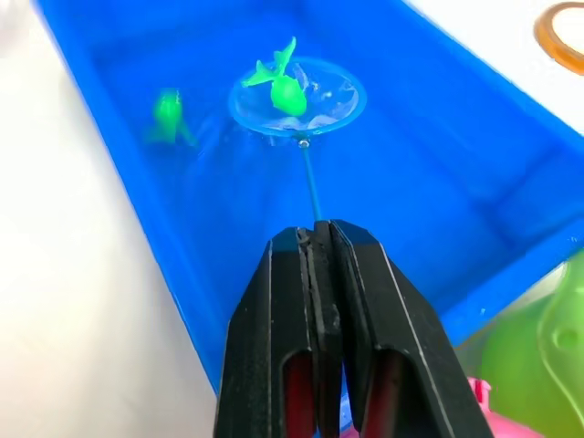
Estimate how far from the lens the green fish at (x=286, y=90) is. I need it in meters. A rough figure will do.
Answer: 0.19 m.
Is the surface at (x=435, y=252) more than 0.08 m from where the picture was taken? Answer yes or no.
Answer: Yes.
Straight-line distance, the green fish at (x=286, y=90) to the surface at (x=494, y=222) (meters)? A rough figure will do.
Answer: 0.14 m.
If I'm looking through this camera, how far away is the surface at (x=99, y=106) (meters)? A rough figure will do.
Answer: 0.17 m.
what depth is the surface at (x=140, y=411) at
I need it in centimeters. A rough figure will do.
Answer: 16 cm.
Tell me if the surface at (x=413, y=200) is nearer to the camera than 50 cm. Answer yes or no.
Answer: Yes.
